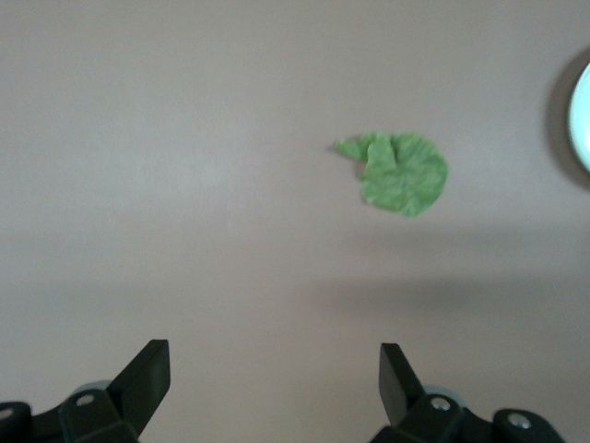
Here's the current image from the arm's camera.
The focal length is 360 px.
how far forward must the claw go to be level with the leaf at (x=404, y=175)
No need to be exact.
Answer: 0.30 m.
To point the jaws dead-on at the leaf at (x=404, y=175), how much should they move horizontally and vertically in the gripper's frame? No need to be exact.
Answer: 0.15 m right, 0.10 m up.
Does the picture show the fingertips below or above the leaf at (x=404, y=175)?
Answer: Below.
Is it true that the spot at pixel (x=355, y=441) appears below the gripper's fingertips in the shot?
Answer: Yes.
